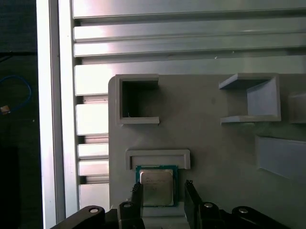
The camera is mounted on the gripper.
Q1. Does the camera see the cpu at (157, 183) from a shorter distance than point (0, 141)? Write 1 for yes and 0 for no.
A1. 1

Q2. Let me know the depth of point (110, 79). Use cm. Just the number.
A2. 18.6

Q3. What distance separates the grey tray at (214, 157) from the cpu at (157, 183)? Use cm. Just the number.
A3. 6.1

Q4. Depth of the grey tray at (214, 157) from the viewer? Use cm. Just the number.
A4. 18.1

